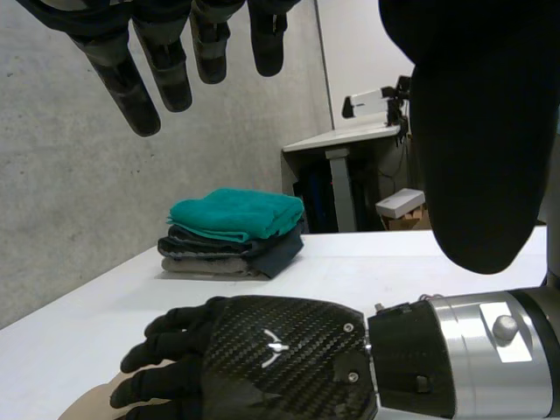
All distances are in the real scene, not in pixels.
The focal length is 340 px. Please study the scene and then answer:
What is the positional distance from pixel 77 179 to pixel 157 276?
29.0 cm

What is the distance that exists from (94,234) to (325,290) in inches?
22.61

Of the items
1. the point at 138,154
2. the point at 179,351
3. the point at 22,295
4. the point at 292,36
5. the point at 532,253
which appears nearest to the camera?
the point at 179,351

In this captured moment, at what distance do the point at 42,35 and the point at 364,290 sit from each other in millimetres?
814

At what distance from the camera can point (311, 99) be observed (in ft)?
7.547

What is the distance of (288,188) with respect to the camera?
186.6 cm

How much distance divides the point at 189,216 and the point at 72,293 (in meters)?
0.333

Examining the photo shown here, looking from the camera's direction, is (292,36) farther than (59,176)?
Yes

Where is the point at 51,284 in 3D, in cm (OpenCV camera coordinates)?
(-46.9, 14.7, 69.5)

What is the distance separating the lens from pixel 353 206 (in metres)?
1.780

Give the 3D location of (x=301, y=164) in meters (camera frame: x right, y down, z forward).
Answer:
(0.123, -0.288, 2.064)

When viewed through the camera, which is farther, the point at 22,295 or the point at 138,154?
the point at 138,154

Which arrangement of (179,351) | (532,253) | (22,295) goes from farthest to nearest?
1. (22,295)
2. (532,253)
3. (179,351)

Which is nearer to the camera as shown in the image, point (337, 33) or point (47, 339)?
point (47, 339)

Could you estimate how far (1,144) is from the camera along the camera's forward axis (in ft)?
2.064

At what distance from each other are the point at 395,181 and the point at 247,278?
74.33 inches

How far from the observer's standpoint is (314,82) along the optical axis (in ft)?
7.863

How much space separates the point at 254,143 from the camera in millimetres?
1533

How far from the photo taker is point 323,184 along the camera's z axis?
6.507 ft

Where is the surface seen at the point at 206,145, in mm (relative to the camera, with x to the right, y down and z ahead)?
(-260, -237, 1210)

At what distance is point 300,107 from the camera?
6.949 feet

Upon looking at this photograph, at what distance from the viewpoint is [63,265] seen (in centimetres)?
72.2

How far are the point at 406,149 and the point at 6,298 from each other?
6.988 ft
